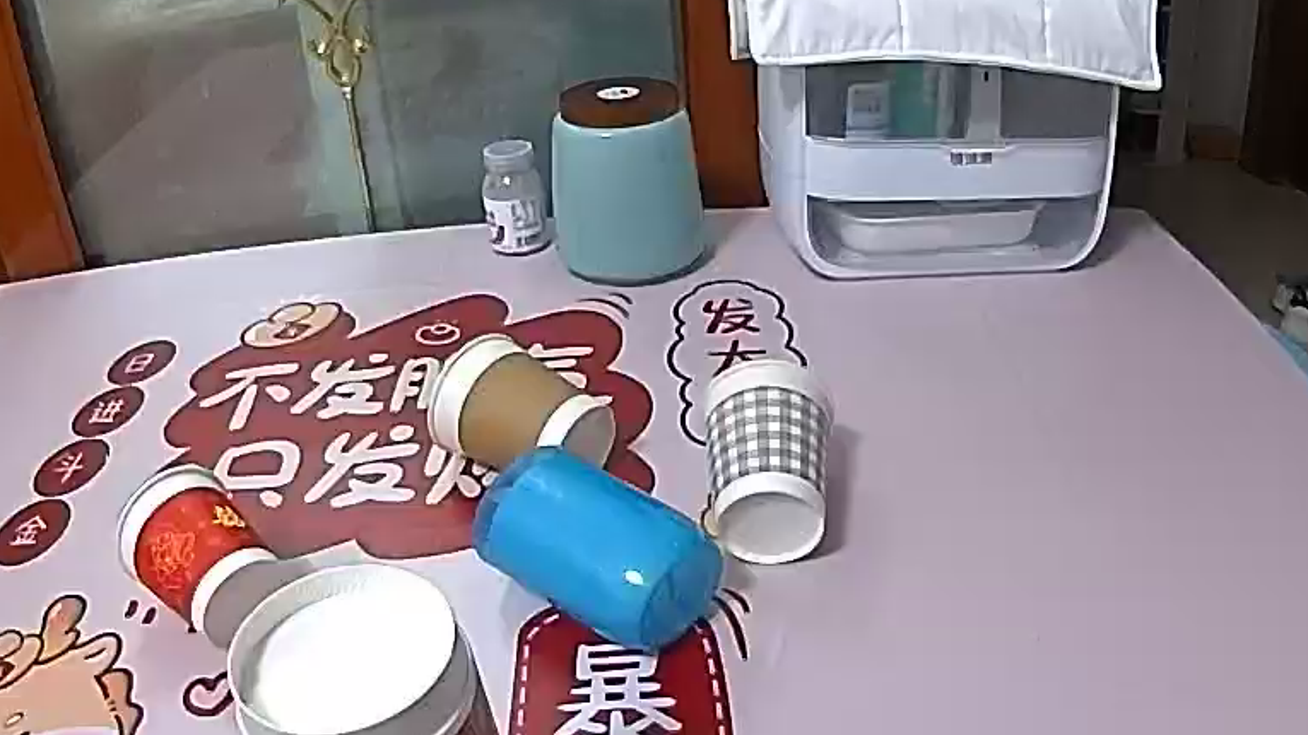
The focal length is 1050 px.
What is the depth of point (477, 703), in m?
0.28
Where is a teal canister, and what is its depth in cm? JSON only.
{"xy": [621, 141], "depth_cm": 71.3}
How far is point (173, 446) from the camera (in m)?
0.67
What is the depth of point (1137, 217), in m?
0.83
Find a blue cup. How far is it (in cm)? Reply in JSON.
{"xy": [611, 556], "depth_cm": 47.0}
